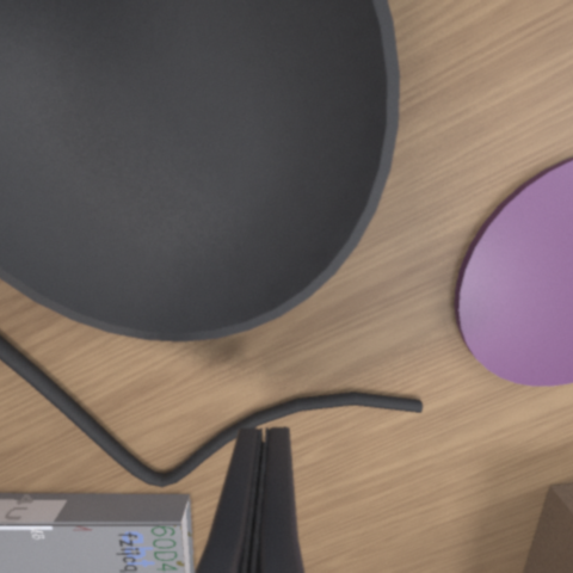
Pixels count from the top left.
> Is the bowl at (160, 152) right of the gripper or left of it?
Left, as far as I can tell.
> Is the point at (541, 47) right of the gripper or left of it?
Right, as far as I can tell.
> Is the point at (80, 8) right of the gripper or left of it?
Left, as far as I can tell.
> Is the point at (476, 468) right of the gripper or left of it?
Right, as far as I can tell.
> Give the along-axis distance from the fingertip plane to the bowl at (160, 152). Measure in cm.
3.0 centimetres along the approach axis.
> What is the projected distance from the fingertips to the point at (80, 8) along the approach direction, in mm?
28 millimetres from the fingertips.
